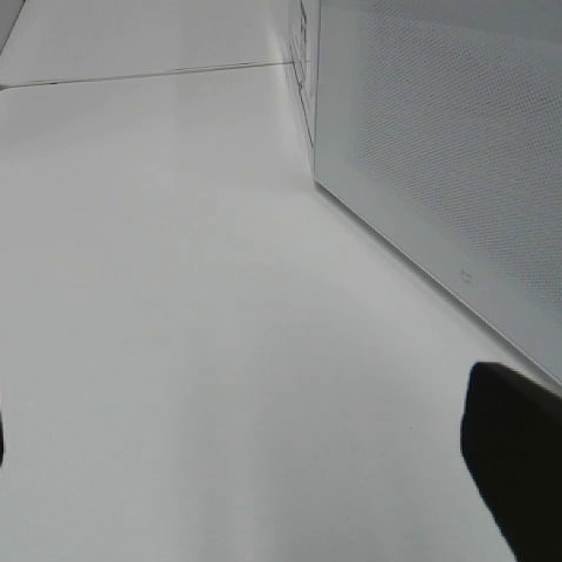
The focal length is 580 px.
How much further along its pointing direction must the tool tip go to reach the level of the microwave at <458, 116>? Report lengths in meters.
approx. 0.257 meters
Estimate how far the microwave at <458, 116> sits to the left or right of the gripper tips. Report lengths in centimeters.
14.1 centimeters to the right
